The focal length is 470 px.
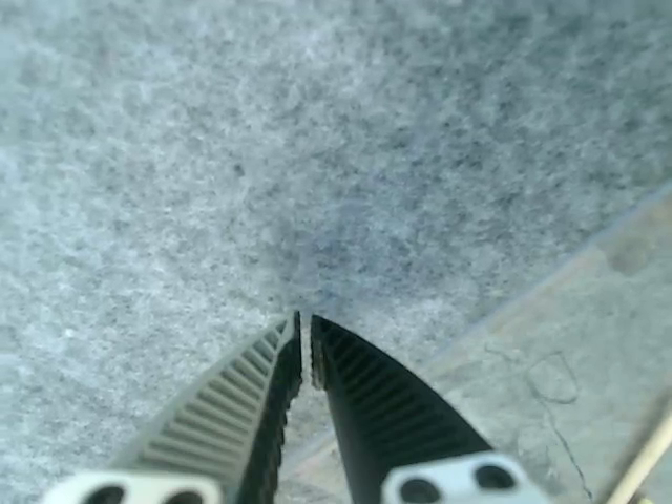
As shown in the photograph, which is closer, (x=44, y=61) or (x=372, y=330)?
(x=44, y=61)

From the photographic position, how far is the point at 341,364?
0.337 feet

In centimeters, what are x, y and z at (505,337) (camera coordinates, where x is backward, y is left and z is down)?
(-13.6, -4.9, 2.5)

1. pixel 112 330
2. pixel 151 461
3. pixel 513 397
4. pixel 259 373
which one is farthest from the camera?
pixel 513 397

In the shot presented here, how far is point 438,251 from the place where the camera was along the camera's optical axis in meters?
0.12

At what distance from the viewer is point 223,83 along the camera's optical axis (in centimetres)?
8.9

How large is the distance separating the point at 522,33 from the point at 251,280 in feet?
0.26

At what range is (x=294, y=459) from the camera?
165 millimetres

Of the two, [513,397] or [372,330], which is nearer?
[372,330]

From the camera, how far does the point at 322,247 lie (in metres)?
0.11

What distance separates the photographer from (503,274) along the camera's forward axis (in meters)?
0.12

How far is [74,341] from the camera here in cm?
12.4

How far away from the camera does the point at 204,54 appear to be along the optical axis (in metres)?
0.09

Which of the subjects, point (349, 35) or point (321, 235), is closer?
point (349, 35)

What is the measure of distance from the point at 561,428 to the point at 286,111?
0.478 ft

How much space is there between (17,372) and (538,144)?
144 mm

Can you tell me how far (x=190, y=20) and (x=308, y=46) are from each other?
0.068ft

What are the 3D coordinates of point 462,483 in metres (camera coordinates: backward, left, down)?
(-0.070, -0.019, 0.034)

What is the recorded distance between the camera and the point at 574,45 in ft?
0.29

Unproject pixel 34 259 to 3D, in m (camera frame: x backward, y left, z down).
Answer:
(-0.108, 0.068, 0.002)

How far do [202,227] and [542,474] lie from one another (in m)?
0.16

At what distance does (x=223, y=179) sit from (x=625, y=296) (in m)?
0.11

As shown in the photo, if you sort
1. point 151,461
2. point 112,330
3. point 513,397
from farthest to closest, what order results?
point 513,397 > point 112,330 > point 151,461
